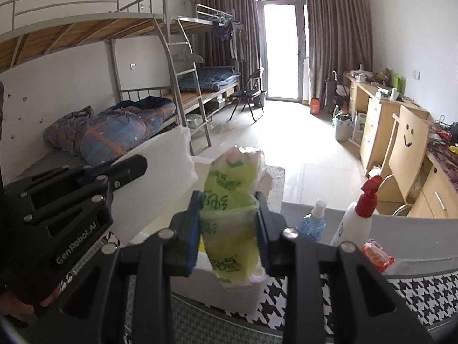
Question: Length of the straight line joining the green tissue pack at x=230, y=210 and the small blue spray bottle at x=314, y=221? Tell me briefly.
Answer: I'd say 0.223 metres.

Question: Which is nearer to the camera, would you say: the small blue spray bottle or the green tissue pack? Tell me briefly.
Answer: The green tissue pack is in front.

Question: Find the true width of the green tissue pack. Tell me briefly.
Answer: Around 0.029 metres across.

